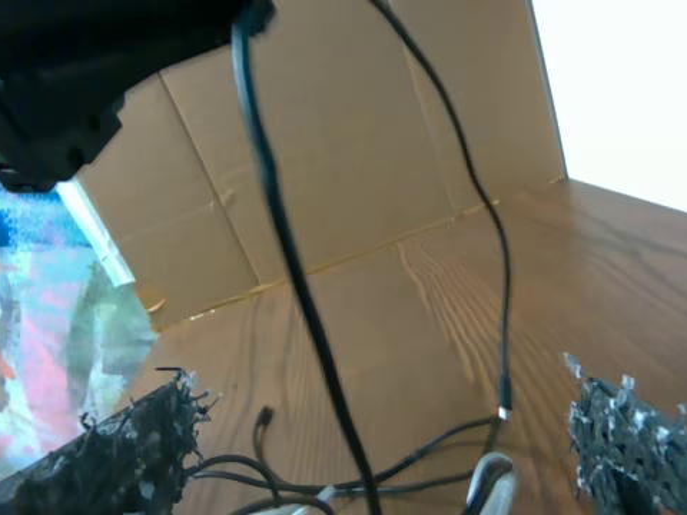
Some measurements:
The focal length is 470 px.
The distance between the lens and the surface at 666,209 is 0.585 m.
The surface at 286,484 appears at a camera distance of 0.398 m.
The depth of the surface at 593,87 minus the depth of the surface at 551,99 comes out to -0.124 m.
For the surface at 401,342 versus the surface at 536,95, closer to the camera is the surface at 401,342.
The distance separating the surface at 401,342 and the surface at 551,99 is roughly 0.542 m.
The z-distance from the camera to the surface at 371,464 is 0.381 m.
